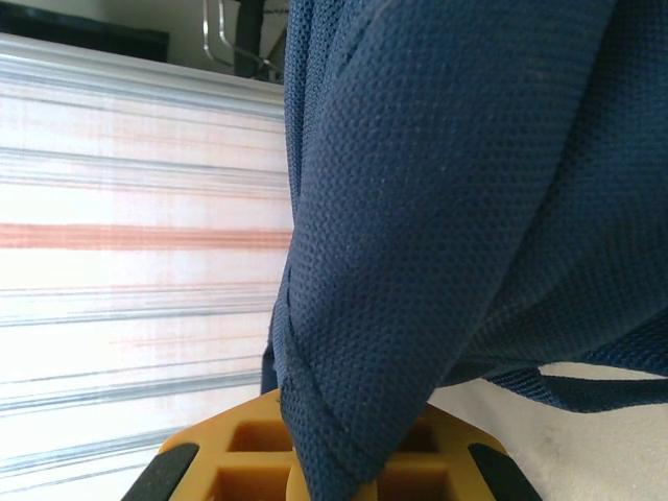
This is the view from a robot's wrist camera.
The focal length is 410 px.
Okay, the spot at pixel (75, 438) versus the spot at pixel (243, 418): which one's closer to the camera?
the spot at pixel (243, 418)
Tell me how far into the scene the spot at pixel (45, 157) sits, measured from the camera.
556 mm
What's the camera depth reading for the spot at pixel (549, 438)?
266 mm
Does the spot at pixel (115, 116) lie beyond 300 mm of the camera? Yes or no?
yes
